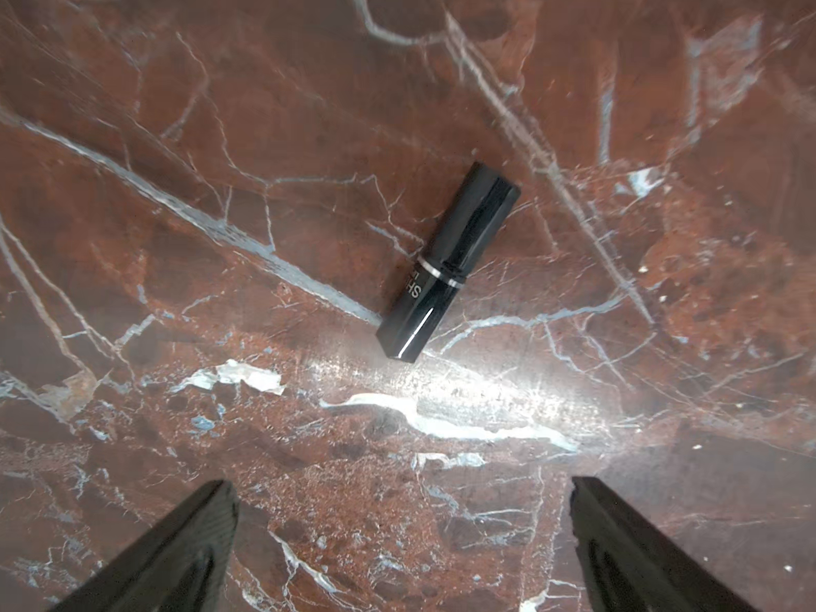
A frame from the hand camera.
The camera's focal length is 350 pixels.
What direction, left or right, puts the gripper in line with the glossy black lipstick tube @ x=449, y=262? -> right
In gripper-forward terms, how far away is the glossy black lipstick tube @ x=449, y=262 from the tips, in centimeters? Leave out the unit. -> 5.6
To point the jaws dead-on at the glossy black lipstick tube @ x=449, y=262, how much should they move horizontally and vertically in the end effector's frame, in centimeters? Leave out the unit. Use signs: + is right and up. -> 1.8, 4.2
